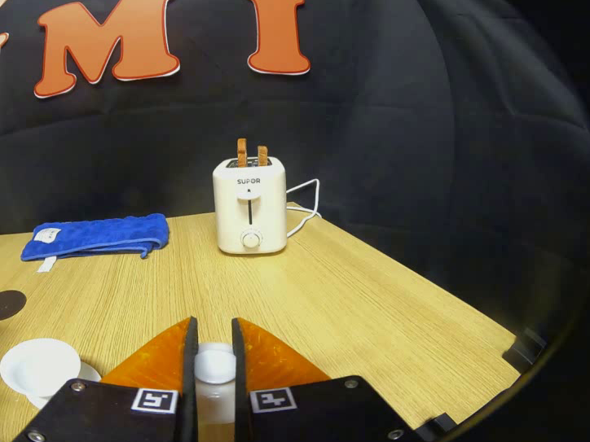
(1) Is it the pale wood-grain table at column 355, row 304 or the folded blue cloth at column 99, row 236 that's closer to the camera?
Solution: It looks like the pale wood-grain table is nearer.
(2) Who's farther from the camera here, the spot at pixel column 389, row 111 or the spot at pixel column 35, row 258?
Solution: That's the spot at pixel column 389, row 111.
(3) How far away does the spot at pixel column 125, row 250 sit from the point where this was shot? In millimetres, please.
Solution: Its depth is about 447 mm.
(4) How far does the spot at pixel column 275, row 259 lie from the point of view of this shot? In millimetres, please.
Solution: I'd estimate 456 mm.
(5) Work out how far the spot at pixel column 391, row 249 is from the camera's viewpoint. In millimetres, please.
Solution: The camera is 741 mm from the spot at pixel column 391, row 249.
